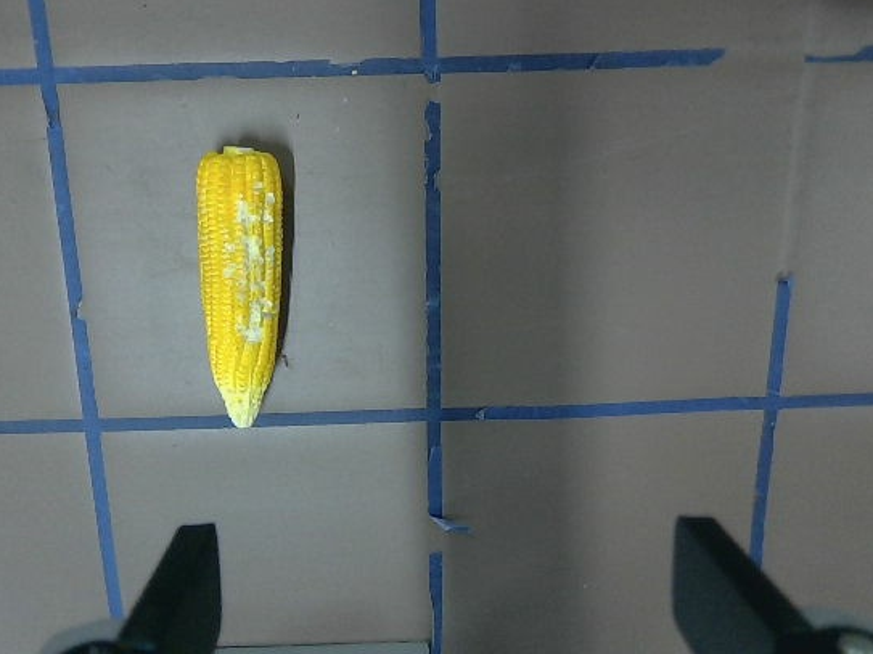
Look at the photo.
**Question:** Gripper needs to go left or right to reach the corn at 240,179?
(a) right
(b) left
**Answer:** b

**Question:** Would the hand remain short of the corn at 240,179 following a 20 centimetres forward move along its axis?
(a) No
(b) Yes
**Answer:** b

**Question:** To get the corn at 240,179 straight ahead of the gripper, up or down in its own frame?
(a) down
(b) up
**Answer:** b

